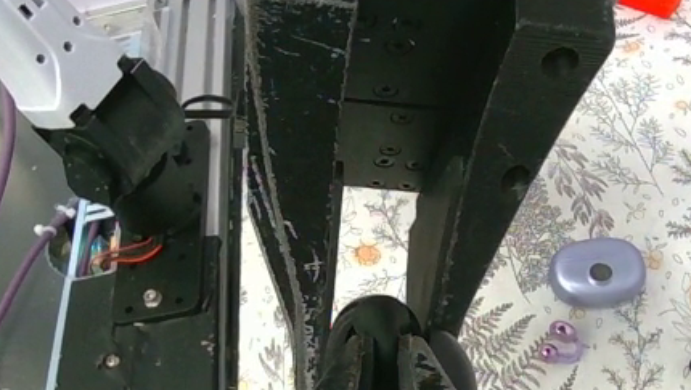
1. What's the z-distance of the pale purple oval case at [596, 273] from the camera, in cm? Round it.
45 centimetres
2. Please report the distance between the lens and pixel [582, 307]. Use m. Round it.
0.46 metres
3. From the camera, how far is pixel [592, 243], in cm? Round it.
46 centimetres
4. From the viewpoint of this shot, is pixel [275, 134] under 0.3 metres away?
yes
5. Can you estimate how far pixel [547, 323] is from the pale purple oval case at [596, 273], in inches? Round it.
2 inches
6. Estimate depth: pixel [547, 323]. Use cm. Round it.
46 centimetres
